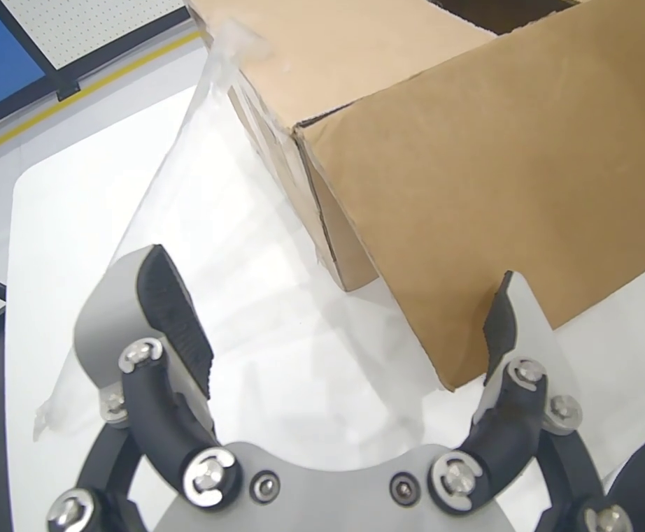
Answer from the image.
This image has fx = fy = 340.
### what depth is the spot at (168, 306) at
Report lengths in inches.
3.9

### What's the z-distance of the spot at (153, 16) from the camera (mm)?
1785

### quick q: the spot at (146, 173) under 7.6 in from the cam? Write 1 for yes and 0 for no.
0

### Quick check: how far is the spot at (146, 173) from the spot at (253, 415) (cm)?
31.0

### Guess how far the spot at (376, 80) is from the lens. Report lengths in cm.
14.3

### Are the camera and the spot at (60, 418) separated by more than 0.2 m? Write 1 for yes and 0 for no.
1

